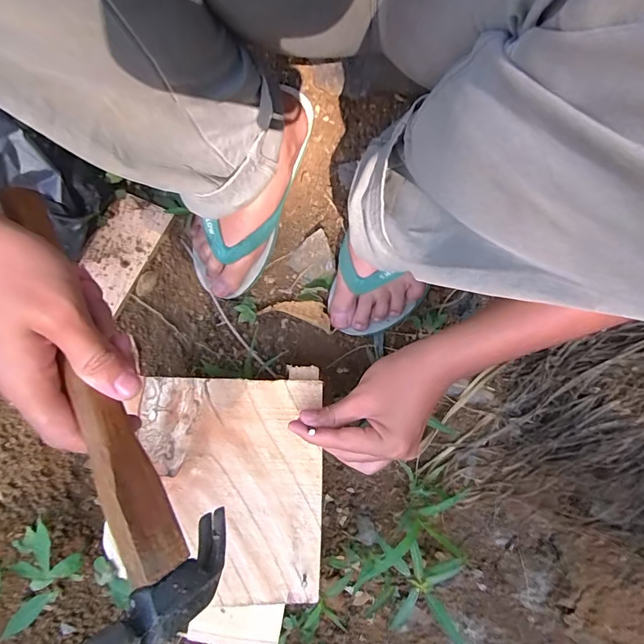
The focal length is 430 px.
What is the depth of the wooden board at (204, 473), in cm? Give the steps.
Edge pixels: (227, 378), (227, 607)
Real span: about 21.3 cm
Span in the image = 607 - 378 = 229 px
Depth = focal length * real span / span in the image = 430 * 21.3 / 229 = 40.0 cm
